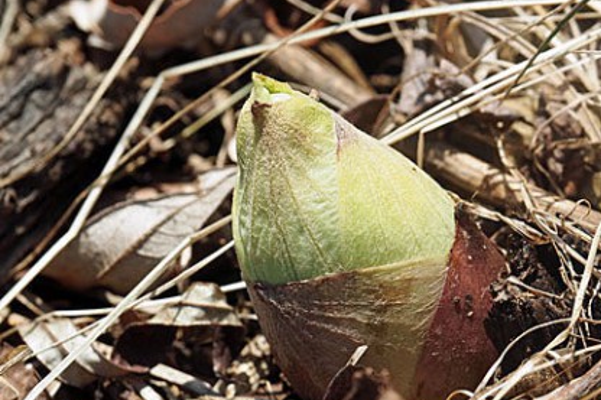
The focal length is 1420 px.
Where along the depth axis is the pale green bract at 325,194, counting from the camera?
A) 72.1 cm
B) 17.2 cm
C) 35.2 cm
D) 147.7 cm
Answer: B
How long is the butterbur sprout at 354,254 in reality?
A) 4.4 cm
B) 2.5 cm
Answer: A
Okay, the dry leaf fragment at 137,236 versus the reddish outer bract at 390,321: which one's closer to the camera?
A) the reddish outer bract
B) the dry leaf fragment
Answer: A
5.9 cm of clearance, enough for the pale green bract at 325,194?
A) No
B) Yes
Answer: B
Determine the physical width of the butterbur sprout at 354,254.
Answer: 2.8 cm
